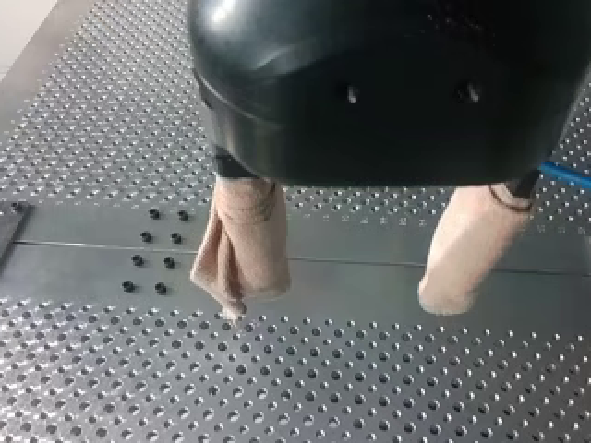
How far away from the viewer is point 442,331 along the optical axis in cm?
49.0

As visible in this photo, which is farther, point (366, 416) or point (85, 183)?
point (85, 183)

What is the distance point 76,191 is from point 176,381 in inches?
10.24

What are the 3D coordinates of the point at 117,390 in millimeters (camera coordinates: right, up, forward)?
(-146, -139, 469)

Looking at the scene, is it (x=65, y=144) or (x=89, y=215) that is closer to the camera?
(x=89, y=215)

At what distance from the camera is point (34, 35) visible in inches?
32.08

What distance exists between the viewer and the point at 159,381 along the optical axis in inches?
18.59

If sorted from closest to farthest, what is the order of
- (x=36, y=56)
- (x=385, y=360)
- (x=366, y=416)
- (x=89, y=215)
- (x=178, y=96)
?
1. (x=366, y=416)
2. (x=385, y=360)
3. (x=89, y=215)
4. (x=178, y=96)
5. (x=36, y=56)

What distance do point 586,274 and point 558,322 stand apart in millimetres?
64

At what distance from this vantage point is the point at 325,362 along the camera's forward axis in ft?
1.565

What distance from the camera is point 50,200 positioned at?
2.013 feet

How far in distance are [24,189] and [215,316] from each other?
0.272 metres

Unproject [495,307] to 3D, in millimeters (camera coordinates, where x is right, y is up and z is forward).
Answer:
(183, -78, 500)

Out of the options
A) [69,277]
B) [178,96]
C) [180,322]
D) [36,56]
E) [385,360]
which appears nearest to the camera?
[385,360]

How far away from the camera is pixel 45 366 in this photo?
0.489m

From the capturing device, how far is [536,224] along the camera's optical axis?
56.2 cm

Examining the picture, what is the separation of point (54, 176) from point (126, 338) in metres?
0.235

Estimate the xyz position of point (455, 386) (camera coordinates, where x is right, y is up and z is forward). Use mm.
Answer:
(134, -138, 459)

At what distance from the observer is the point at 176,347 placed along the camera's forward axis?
1.631 ft

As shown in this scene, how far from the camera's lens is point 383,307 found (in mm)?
507

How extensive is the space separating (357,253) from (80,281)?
0.265 m

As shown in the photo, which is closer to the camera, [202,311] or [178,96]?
[202,311]

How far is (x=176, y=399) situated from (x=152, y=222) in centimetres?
19.6
